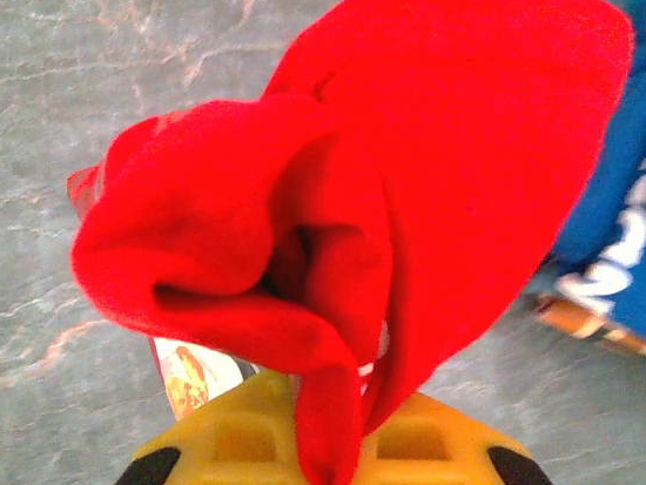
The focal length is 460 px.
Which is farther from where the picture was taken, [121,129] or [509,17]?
[121,129]

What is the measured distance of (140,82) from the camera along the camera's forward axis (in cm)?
31.5

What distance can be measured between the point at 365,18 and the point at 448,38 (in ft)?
0.038

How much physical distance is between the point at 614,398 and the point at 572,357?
0.123 ft

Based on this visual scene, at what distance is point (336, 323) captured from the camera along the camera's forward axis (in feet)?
0.200

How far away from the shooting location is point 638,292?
7.68 inches

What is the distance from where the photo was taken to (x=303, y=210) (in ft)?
0.200

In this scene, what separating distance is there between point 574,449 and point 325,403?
0.306 meters

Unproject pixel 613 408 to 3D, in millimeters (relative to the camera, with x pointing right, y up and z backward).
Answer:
(191, -109, -301)

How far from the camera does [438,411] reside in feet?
0.245

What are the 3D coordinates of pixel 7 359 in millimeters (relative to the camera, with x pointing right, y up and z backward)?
(-193, -72, -284)

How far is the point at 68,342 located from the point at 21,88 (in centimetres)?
17.5

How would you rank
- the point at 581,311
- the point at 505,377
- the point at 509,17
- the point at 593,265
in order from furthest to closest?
the point at 505,377 > the point at 581,311 > the point at 593,265 > the point at 509,17

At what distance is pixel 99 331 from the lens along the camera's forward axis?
290 millimetres

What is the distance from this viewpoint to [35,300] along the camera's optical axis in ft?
0.953

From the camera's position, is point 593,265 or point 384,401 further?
point 593,265

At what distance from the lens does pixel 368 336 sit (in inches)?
2.45

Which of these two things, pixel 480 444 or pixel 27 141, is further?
pixel 27 141

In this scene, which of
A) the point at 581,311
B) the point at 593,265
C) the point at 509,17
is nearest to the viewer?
the point at 509,17

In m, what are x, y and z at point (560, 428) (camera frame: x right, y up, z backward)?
(0.154, -0.120, -0.297)

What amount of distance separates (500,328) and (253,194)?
28.6cm

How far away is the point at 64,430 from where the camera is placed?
0.920ft

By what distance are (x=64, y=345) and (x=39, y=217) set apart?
0.084 meters
